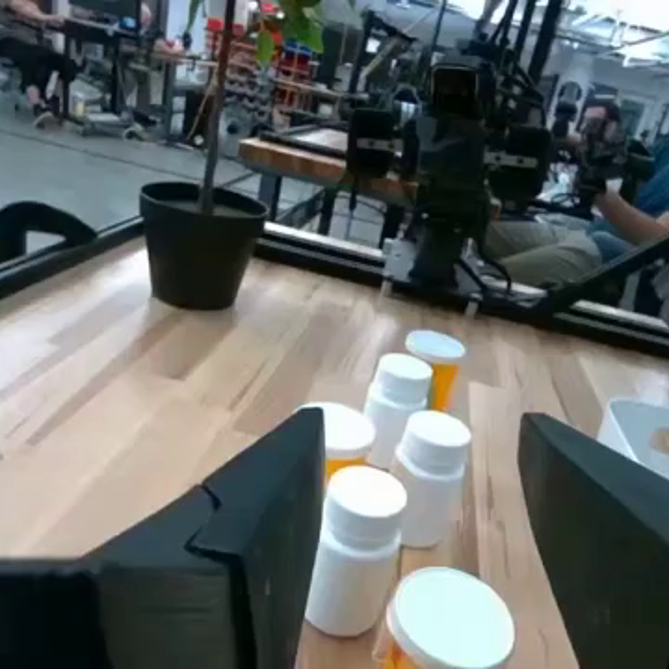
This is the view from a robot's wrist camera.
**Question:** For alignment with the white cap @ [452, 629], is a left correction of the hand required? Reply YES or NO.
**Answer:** NO.

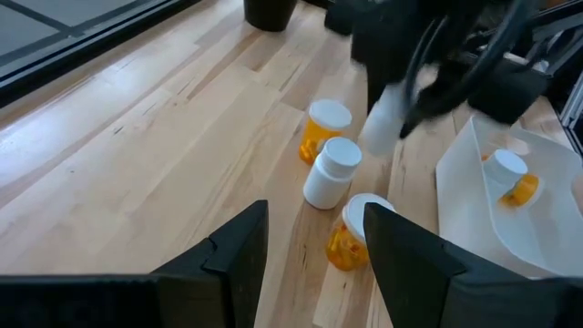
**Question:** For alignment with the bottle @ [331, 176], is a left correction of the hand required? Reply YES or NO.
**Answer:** NO.

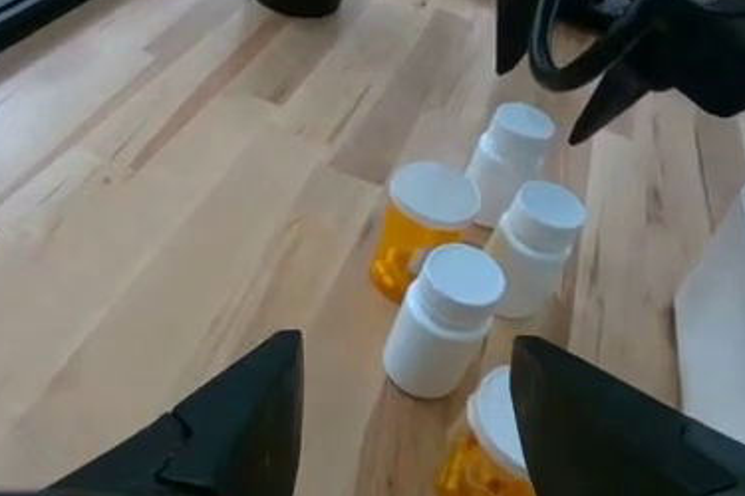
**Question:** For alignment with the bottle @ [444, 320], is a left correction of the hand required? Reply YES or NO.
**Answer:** NO.

